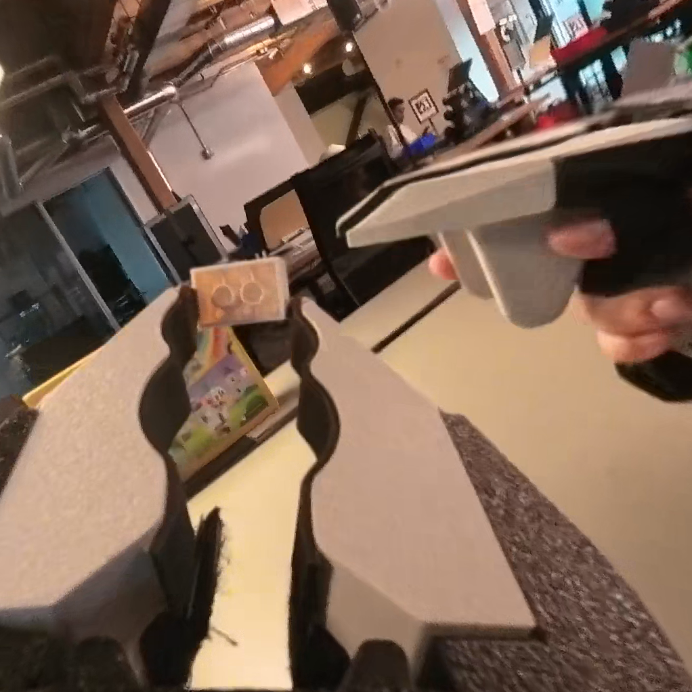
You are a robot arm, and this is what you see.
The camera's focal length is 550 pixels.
Query: Need the camera-distance difference: the spot at <134, 33> minus the spot at <231, 562>.
(A) 1835.1 cm (B) 871.8 cm (C) 414.2 cm
Result: (C)
Query: How far from the camera would you say the spot at <583, 558> is?
(A) 7.8 cm (B) 13.5 cm (C) 23.5 cm (D) 4.5 cm
Result: (A)
Query: The spot at <34, 35> or the small pale brick @ <239, 297>: which one is nearer the camera?
(A) the small pale brick @ <239, 297> (B) the spot at <34, 35>
Result: (A)
